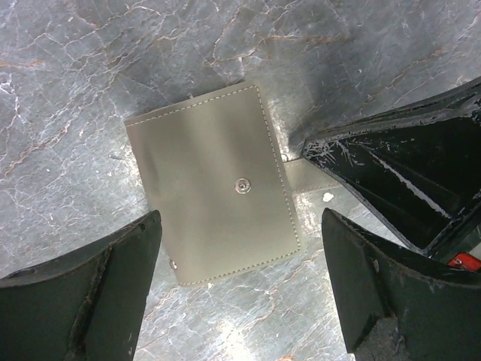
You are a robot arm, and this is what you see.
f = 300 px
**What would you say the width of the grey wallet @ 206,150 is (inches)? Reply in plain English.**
Width-wise, the grey wallet @ 206,150 comes in at 3.2 in.

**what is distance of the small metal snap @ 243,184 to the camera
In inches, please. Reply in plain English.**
The small metal snap @ 243,184 is at a depth of 6.8 in.

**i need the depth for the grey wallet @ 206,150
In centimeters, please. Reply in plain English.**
The distance from the camera to the grey wallet @ 206,150 is 16.7 cm.

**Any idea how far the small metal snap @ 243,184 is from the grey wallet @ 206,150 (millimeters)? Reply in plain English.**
As the crow flies, the small metal snap @ 243,184 to the grey wallet @ 206,150 is 29 mm.

